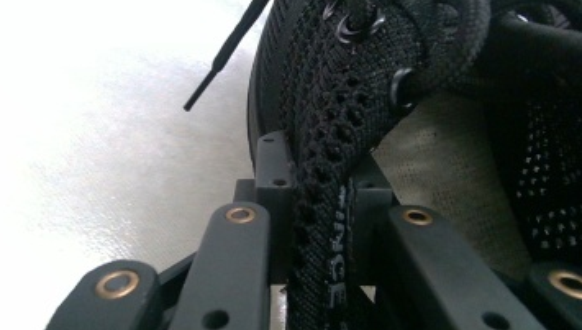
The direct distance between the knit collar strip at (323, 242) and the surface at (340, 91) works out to 3.4 centimetres.
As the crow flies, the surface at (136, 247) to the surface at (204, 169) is 10.9 centimetres.
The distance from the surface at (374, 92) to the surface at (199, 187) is 31.3 centimetres.
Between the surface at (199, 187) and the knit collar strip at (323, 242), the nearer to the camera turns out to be the knit collar strip at (323, 242).
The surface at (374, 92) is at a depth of 8.0 centimetres.
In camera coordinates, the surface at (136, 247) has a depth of 30.6 centimetres.
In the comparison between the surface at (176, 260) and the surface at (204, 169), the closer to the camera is the surface at (176, 260).
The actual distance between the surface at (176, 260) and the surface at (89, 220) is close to 8.0 centimetres.
